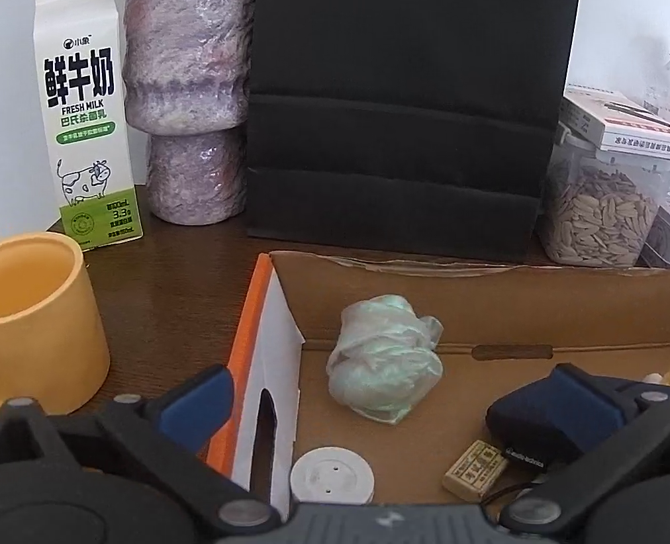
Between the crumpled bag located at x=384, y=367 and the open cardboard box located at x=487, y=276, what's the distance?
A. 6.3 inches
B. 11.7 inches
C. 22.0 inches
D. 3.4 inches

D. 3.4 inches

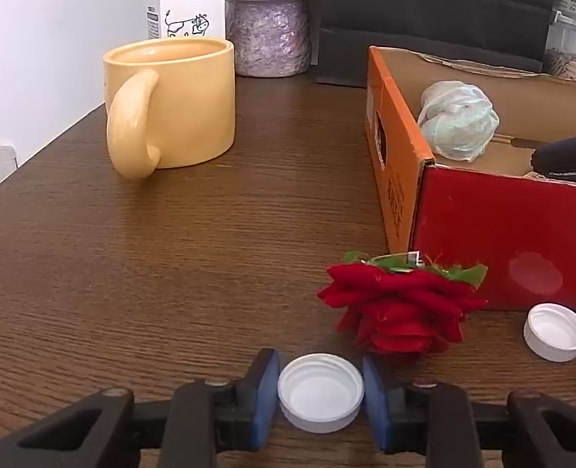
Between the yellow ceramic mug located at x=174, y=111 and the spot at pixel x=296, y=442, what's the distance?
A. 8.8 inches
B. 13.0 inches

A. 8.8 inches

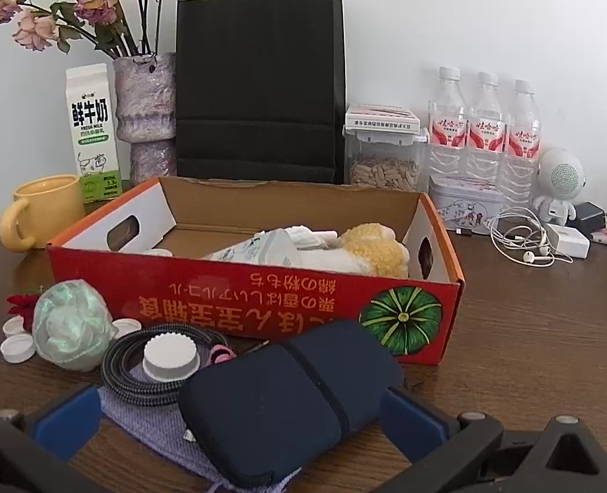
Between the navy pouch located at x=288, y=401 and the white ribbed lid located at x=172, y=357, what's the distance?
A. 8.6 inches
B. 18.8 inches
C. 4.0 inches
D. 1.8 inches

C. 4.0 inches

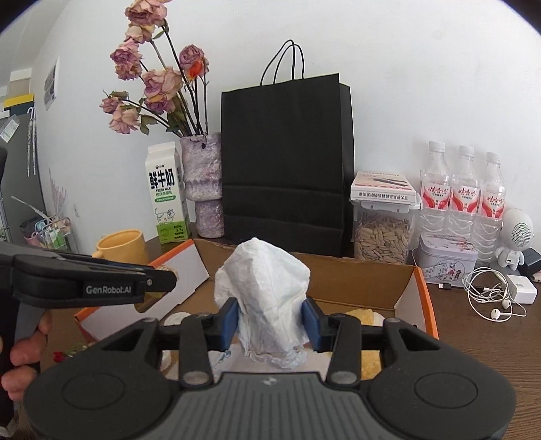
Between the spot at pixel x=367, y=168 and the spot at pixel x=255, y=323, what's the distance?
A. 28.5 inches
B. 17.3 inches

B. 17.3 inches

